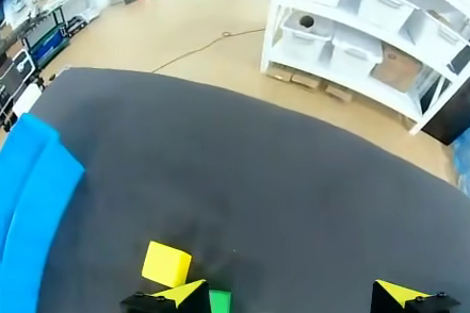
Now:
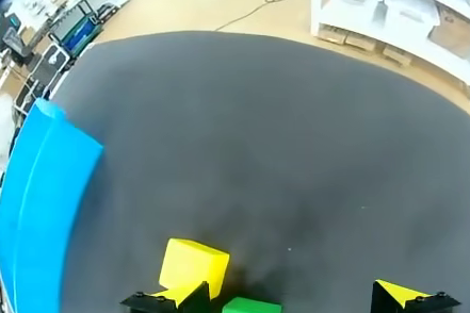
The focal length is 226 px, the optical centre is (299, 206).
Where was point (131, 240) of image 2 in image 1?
[111, 246]
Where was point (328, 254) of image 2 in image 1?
[264, 253]
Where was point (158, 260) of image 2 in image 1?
[137, 260]
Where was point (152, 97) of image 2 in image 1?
[129, 129]
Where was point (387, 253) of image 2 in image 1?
[308, 252]
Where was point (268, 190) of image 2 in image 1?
[219, 207]
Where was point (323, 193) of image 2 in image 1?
[259, 209]
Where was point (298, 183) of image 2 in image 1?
[241, 203]
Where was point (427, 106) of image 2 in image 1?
[343, 144]
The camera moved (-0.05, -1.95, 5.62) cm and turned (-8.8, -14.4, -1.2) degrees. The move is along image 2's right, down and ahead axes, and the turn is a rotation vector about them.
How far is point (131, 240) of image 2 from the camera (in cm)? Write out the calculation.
Same point in image 1: (111, 246)
Lens distortion: too large to triangulate
Depth by eye ≈ 14.0 cm
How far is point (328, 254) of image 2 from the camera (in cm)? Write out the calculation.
Same point in image 1: (264, 253)
Lens distortion: small
With the camera's turn undone = (264, 253) rotated by (8.8, 14.4, 1.2) degrees = (321, 217)
Disparity in y = 217 − 254 = -37 px
Pixels from centre = 217 − 206 = 11 px
Depth = (focal length × move down − pixels from centre × move ahead) / disparity = (226 × (-1.95) − 11 × 5.62) / (-37) = (-440.7 − 61.82) / (-37) = -502.52 / (-37) = 13.6 cm
